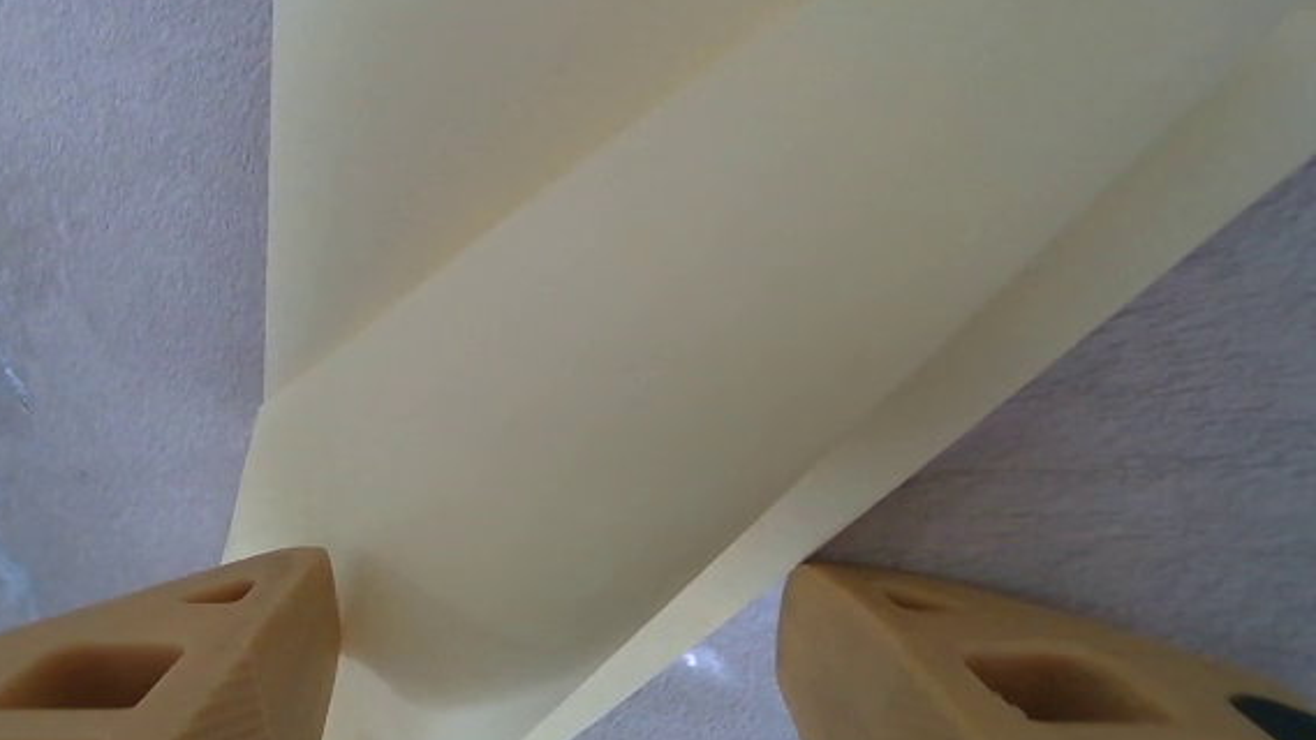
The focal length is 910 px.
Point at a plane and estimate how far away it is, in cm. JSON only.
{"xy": [715, 290], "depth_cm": 7.7}
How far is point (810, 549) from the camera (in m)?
0.085
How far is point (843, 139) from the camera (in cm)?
7.0
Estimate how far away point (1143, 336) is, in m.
0.069
